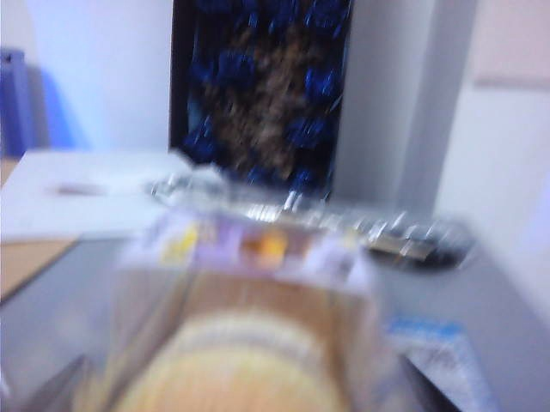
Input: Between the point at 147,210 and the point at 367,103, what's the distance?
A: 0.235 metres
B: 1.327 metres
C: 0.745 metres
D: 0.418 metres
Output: D
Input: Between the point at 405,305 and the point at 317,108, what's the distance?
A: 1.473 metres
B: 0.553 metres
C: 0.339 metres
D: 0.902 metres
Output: C
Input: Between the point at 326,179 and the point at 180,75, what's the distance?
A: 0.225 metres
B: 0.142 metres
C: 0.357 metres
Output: A
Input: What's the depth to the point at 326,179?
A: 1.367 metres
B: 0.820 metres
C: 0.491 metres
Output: C
